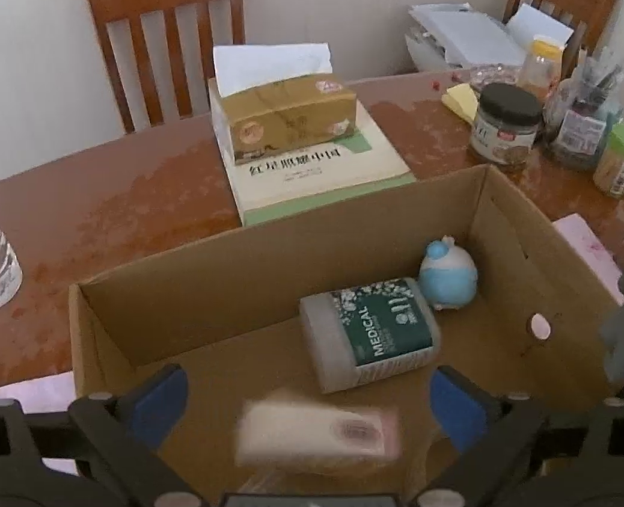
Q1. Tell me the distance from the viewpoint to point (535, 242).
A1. Its depth is about 27.6 cm.

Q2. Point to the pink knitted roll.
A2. I don't see a pink knitted roll.

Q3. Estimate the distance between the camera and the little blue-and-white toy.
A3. Roughly 31.6 cm.

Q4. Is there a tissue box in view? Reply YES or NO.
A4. YES

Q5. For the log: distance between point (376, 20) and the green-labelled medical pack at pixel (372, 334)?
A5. About 118.9 cm apart.

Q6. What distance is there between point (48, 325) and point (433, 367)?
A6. Roughly 32.3 cm in a straight line.

